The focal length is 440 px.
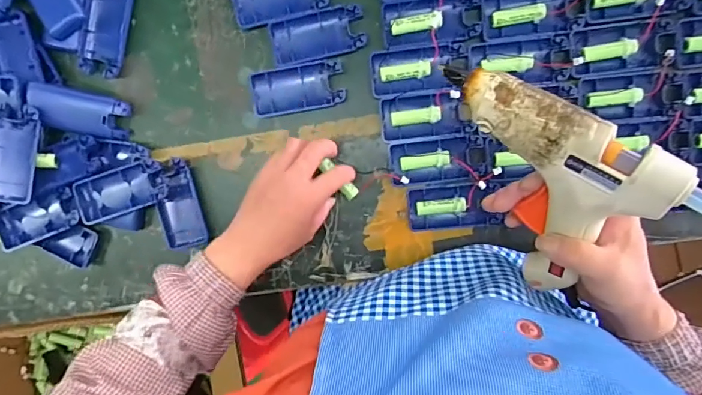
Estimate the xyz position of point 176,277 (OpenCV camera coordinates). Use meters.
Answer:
(-0.148, 0.068, 0.377)

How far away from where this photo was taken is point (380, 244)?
0.47 meters

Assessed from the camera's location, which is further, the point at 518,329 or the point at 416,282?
the point at 416,282

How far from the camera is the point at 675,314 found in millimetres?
323

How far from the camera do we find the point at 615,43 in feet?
1.38

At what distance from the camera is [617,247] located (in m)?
0.29

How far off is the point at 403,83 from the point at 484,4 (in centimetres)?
10.5

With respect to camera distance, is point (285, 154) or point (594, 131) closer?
point (594, 131)

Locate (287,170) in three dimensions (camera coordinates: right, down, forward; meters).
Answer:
(-0.058, -0.024, 0.408)

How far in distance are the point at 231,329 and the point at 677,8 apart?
50.9 centimetres

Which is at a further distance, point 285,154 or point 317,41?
point 317,41

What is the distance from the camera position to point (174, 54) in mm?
470

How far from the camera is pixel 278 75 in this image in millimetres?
456

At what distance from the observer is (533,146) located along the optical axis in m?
0.29

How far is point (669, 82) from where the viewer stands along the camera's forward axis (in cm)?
41.9

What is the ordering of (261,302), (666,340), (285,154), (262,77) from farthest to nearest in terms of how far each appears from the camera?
1. (261,302)
2. (262,77)
3. (285,154)
4. (666,340)

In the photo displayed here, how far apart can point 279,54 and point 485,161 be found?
0.766ft

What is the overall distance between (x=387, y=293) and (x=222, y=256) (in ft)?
0.50

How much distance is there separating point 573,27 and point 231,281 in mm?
394

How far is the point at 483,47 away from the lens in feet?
1.42

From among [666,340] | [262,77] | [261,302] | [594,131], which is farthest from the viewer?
[261,302]

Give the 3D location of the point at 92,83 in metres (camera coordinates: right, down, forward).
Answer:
(-0.272, -0.119, 0.478)

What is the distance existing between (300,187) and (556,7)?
0.30 m
